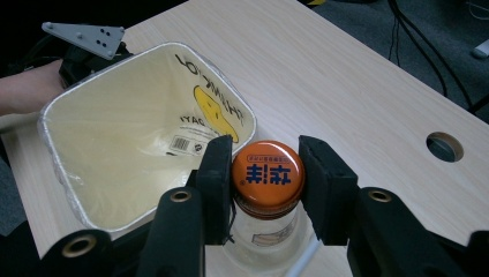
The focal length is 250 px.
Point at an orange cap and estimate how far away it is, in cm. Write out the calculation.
Position in the image: (266, 170)
Edges: (268, 141), (268, 218)
Size in the image = 218 − 141 = 77 px
Physical size ≈ 2.7 cm
Depth = focal length × physical size ÷ size in the image = 250 × 2.7 ÷ 77 = 8.8 cm
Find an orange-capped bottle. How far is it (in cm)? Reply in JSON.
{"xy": [273, 201], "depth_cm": 8.2}
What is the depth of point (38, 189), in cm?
34.5
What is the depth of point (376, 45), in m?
1.362
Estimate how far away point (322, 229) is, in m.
0.078
